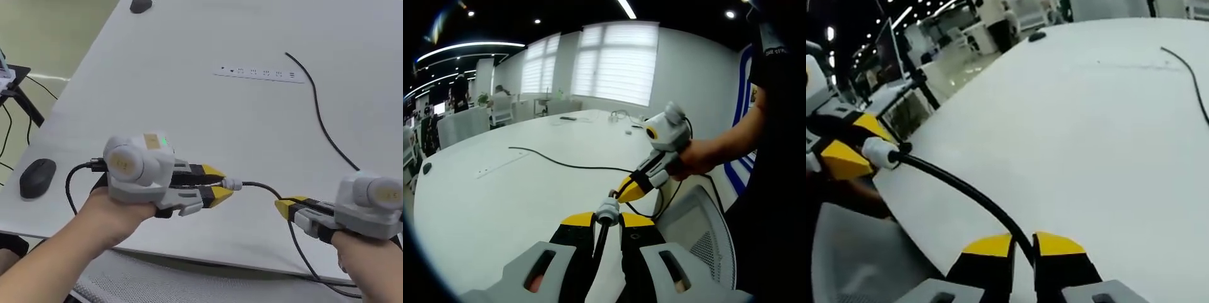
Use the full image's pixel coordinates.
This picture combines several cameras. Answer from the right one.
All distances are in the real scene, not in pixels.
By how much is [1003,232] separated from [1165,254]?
0.682 ft

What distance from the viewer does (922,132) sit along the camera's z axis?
61.5 cm

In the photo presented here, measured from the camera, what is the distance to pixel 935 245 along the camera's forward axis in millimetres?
288

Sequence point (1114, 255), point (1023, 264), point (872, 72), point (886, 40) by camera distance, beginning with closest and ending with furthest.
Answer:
point (1114, 255) → point (1023, 264) → point (886, 40) → point (872, 72)

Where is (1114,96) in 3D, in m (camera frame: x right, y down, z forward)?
(0.220, -0.110, 0.364)

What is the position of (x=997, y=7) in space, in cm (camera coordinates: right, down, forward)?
(-19.3, -247.6, 286.4)

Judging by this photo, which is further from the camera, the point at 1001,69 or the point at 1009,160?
the point at 1001,69

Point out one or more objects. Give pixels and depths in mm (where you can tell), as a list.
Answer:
- gland (883, 151): 123 mm
- cable (977, 194)

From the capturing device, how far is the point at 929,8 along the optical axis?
4603 mm

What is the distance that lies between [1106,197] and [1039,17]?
303.6cm

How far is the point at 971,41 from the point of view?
418.2cm

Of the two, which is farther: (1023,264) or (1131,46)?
(1131,46)

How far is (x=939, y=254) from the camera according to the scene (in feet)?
0.893

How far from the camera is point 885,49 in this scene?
2.035ft

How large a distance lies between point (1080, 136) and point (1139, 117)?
11.6 cm

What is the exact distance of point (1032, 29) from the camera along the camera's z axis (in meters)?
2.650

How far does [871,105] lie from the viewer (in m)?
0.767

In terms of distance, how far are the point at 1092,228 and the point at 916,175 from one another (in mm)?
398
